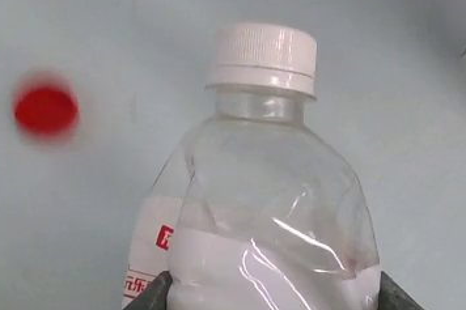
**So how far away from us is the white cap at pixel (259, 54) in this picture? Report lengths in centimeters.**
13.5

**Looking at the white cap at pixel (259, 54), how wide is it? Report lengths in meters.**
0.016

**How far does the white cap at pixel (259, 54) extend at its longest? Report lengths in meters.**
0.027

